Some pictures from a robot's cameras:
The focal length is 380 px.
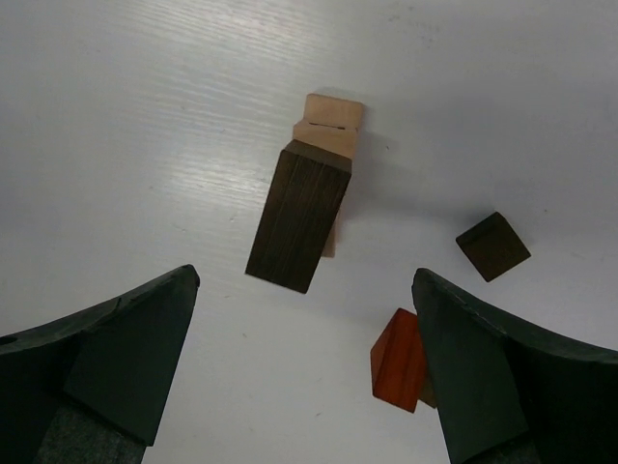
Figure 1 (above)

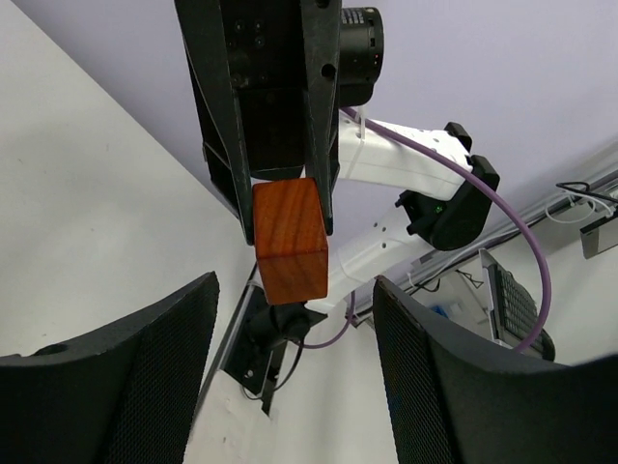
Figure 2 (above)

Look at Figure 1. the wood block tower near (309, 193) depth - 6 inches
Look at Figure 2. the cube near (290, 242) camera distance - 6 inches
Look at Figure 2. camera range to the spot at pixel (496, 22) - 24 inches
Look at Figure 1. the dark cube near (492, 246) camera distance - 9 inches
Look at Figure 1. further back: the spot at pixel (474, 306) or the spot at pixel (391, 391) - the spot at pixel (391, 391)
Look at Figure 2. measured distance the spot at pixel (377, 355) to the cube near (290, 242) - 35 inches
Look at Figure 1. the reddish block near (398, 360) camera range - 10 inches
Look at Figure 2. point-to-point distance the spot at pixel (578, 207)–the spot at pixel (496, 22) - 15 inches
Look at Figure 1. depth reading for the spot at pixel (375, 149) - 9 inches
